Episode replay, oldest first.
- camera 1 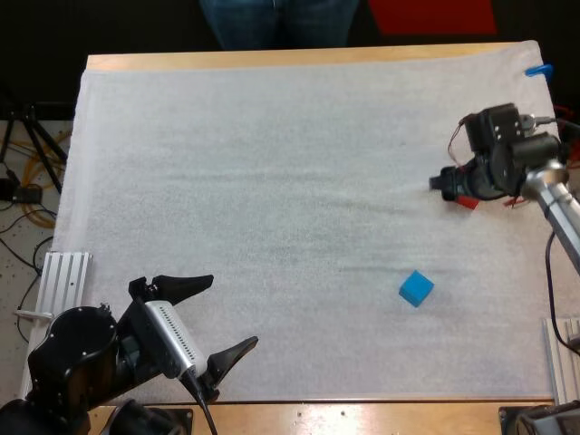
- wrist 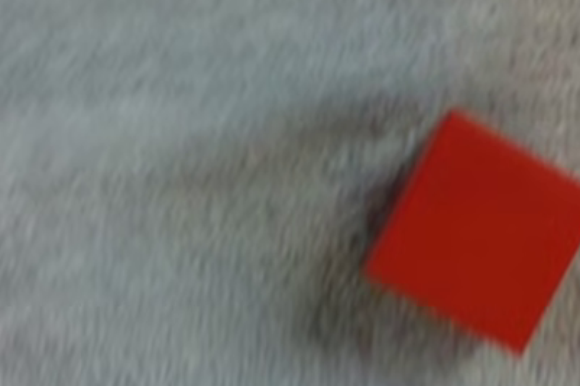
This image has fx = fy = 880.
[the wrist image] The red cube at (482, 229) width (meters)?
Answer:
0.040 m.
